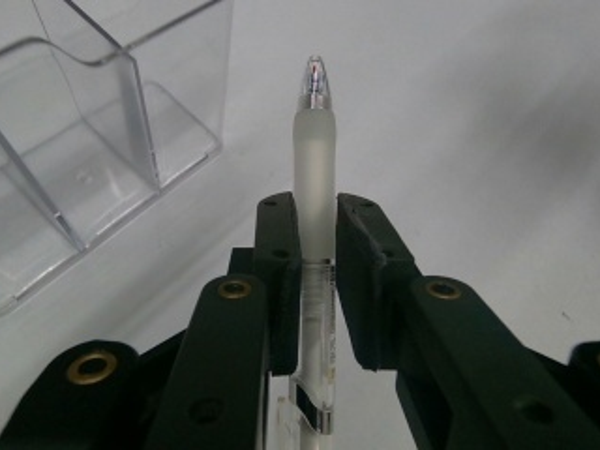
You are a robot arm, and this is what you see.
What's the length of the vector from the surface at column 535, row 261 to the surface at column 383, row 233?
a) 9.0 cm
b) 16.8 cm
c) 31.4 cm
b) 16.8 cm
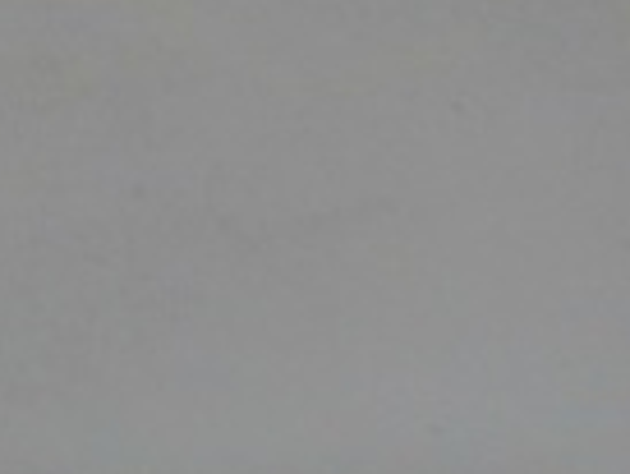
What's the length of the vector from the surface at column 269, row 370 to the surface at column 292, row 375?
0.6 cm
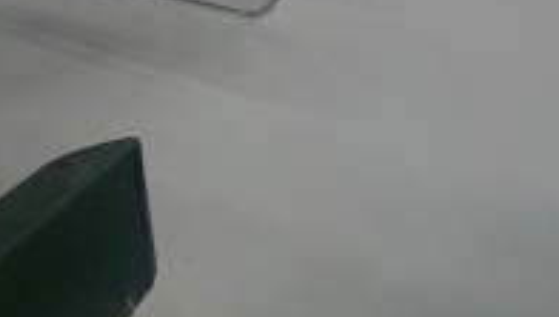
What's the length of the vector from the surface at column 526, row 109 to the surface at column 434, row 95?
3.2 cm
